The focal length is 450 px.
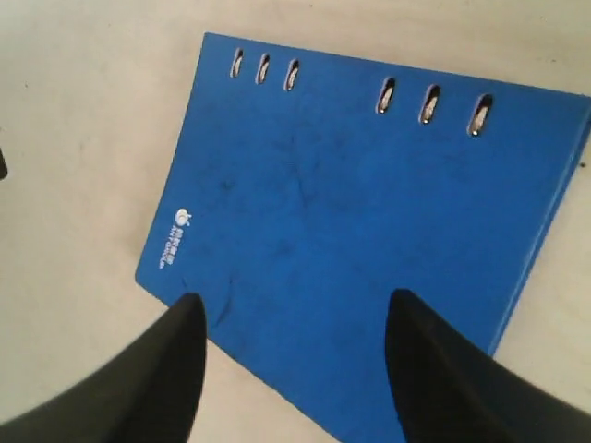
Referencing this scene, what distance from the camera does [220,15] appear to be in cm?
28.5

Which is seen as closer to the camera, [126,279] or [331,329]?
[331,329]

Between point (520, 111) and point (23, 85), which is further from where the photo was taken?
point (23, 85)

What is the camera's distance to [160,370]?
0.273ft

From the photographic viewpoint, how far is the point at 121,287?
301mm

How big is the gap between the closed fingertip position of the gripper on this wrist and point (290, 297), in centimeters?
9.0

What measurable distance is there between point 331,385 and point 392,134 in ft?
0.355

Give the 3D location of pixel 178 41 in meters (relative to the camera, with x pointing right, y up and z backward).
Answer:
(-0.077, 0.108, -0.306)

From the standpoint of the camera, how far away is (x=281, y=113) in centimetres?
22.3

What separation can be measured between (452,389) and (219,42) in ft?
0.749

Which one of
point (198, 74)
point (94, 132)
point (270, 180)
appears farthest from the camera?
point (94, 132)

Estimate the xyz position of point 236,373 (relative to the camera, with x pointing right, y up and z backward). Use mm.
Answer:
(-29, -87, -235)

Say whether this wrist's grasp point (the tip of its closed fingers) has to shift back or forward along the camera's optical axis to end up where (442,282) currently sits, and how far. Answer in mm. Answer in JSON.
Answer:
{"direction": "forward", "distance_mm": 50}

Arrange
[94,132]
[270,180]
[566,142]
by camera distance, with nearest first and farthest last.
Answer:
[566,142] < [270,180] < [94,132]

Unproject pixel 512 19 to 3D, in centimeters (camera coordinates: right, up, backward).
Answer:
(8.6, 7.2, -18.1)

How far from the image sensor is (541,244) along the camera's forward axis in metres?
0.155

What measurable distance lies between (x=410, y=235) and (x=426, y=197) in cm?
1.6

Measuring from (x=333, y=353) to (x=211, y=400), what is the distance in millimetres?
86

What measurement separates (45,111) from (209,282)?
0.268 m

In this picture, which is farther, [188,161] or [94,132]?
[94,132]

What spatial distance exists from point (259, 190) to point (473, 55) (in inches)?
4.44

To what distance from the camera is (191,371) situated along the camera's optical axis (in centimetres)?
10.3

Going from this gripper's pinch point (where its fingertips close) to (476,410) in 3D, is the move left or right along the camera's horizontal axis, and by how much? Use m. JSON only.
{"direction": "right", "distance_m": 0.027}

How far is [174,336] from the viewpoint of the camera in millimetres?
92

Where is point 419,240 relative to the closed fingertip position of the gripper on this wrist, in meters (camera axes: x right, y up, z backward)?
(0.049, 0.018, -0.056)

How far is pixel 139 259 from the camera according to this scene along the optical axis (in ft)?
0.909

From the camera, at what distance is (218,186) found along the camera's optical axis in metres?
0.245
